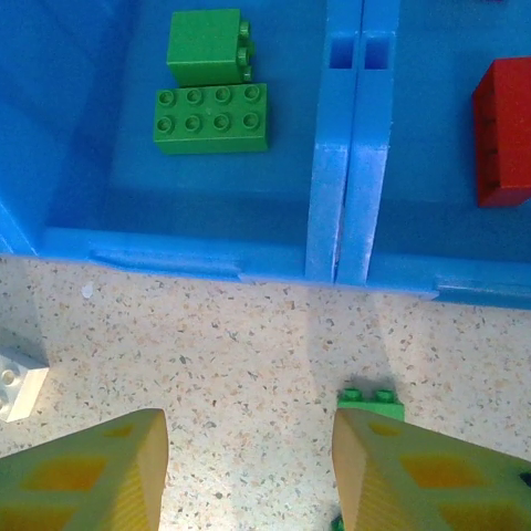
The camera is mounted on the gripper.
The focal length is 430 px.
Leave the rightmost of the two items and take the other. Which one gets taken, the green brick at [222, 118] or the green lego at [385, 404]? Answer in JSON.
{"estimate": "the green brick"}

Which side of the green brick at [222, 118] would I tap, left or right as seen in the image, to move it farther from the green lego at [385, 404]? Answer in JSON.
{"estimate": "right"}

